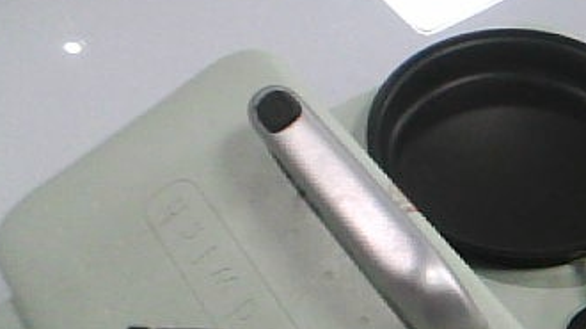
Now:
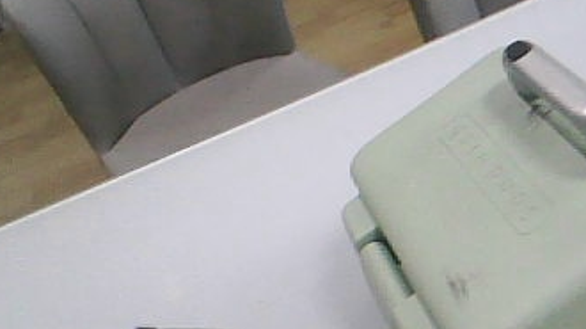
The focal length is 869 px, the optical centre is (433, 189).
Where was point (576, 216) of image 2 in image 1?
out of view
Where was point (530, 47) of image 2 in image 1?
[297, 110]
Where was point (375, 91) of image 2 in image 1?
[31, 24]
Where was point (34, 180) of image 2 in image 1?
out of view
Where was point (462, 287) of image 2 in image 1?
out of view
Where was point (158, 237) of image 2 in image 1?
out of view
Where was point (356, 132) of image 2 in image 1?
[2, 97]
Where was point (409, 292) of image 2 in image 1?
out of view
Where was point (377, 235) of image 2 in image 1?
out of view
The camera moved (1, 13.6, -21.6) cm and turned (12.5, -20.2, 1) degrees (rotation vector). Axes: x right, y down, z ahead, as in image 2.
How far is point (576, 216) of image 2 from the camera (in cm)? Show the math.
Match in image 1: out of view, so can't triangulate
Estimated depth ≈ 49.3 cm
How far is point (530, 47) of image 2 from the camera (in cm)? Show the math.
Match in image 1: (297, 110)
Lens distortion: small
Without the rotation = (297, 110) rotated by (-12.5, 20.2, -1) degrees = (608, 302)
Shift in y = 302 - 47 = 255 px
Pixels from centre = 302 - 189 = 113 px
Depth = (focal length * move down - pixels from centre * move ahead) / shift = (869 * 13.6 - 113 * (-21.6)) / 255 = (11818.4 - (-2440.8)) / 255 = 14259.2 / 255 = 55.9 cm
